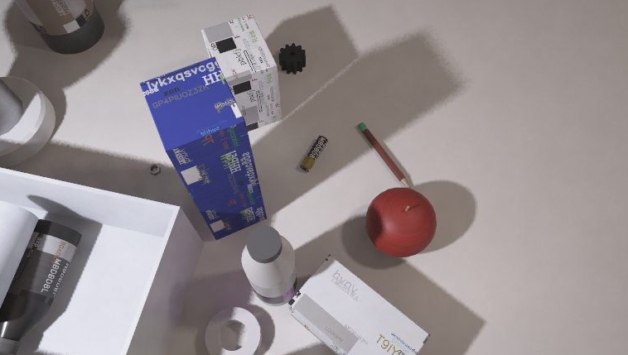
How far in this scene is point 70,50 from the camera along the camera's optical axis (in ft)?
2.246

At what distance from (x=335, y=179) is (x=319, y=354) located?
211mm

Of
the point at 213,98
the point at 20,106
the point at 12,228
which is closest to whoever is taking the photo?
the point at 213,98

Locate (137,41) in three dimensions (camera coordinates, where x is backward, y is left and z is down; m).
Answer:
(-0.703, 0.259, -0.200)

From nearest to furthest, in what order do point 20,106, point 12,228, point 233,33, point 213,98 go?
1. point 213,98
2. point 12,228
3. point 233,33
4. point 20,106

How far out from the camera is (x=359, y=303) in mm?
476

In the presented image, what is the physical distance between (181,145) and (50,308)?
30.7cm

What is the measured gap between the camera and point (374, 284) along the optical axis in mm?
556

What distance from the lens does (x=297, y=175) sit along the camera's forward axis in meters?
0.614

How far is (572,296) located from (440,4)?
17.93 inches

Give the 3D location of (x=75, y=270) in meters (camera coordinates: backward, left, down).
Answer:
(-0.555, 0.277, 0.108)

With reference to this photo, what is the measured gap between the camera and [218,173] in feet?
1.433

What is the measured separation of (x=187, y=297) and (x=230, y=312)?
0.060 metres

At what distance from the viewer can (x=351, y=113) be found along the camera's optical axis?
65.4 centimetres

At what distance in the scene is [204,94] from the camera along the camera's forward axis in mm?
392

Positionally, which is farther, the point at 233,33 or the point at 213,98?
the point at 233,33

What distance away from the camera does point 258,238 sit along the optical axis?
0.409 m

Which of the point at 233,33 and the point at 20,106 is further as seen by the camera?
the point at 20,106

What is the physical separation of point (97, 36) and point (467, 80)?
537 mm

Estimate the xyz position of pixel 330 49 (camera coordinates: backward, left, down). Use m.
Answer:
(-0.701, -0.023, -0.187)

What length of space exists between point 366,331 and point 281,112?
11.95 inches

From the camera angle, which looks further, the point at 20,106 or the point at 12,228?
the point at 20,106

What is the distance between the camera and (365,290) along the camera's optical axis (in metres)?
0.482
